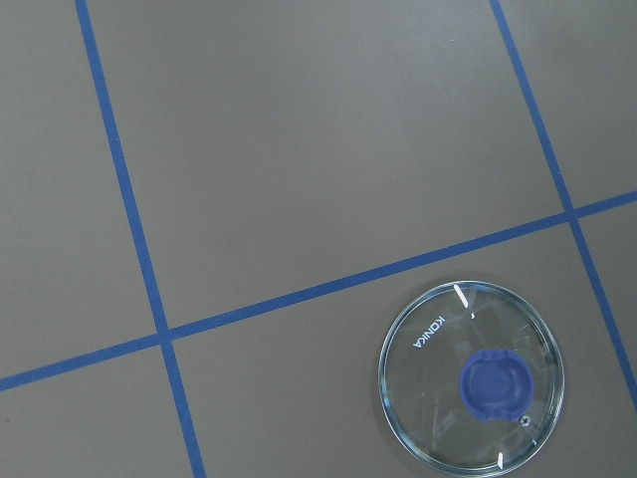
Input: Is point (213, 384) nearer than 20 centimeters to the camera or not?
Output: nope
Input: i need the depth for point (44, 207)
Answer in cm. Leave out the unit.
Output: 41.2
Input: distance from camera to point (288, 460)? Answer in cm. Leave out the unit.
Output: 40.4
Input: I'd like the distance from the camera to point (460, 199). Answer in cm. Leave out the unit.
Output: 44.7
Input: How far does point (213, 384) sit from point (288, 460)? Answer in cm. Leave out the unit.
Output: 9.3
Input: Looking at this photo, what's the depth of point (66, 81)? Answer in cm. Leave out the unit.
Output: 42.8
